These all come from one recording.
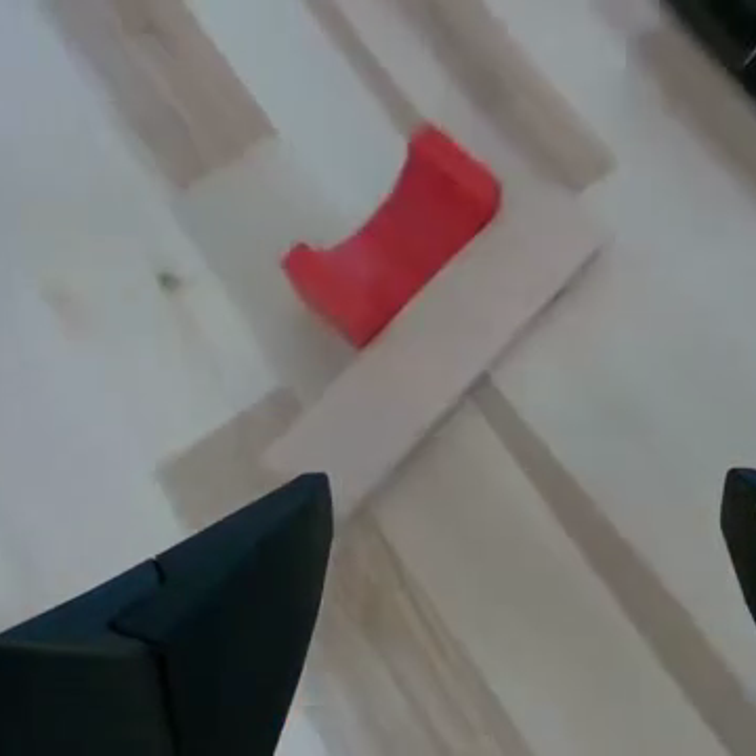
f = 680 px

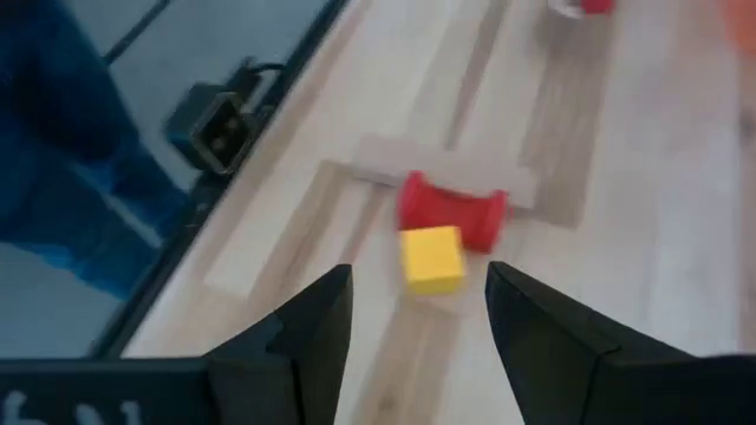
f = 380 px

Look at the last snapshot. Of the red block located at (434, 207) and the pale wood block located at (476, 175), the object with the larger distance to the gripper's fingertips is the pale wood block.
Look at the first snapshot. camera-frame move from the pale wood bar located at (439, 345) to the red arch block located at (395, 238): 1.3 cm to the left, 3.2 cm up and 0.9 cm back
